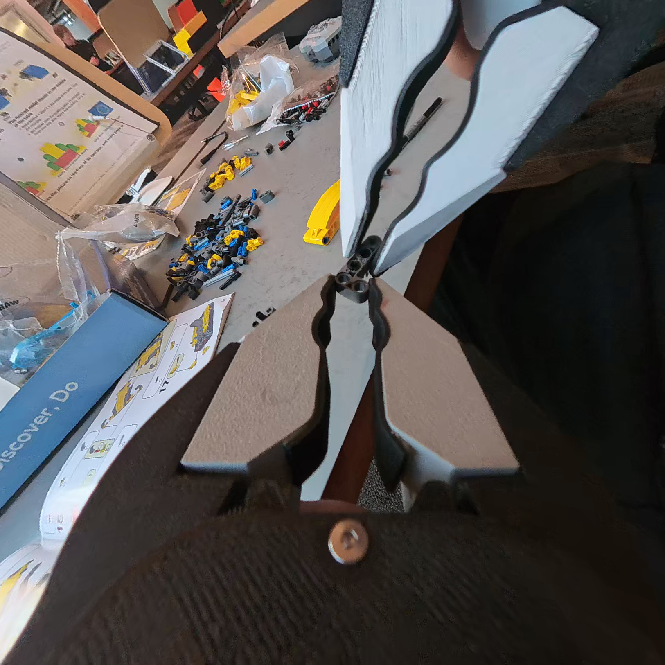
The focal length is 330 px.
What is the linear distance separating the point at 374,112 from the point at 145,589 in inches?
5.25

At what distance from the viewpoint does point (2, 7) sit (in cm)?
465.8

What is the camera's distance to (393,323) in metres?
0.101

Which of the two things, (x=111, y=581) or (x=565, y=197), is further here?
(x=565, y=197)

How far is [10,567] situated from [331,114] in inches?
19.04

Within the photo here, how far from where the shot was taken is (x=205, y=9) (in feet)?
11.143

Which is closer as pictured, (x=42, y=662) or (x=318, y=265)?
(x=42, y=662)

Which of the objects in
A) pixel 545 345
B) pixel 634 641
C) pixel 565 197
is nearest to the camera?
pixel 634 641

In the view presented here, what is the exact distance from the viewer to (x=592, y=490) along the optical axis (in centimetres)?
5.9

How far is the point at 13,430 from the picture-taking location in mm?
293

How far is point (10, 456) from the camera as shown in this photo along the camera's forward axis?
301 millimetres

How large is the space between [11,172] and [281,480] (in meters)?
0.683

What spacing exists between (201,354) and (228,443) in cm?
21.3

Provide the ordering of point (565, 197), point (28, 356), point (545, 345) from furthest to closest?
point (28, 356) > point (565, 197) > point (545, 345)

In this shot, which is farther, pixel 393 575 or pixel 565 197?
pixel 565 197

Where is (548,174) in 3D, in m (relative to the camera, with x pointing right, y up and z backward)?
(0.684, 0.501, -0.959)

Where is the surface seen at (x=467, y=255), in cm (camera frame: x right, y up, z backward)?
(13.3, 7.6, -30.9)

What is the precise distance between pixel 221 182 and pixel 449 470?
0.500 m

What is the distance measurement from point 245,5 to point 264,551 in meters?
2.730

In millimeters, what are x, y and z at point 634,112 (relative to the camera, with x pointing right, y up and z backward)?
(912, 663, -887)

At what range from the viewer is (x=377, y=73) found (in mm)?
104

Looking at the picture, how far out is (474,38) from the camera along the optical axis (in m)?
0.113

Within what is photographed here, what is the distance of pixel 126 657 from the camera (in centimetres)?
4.4
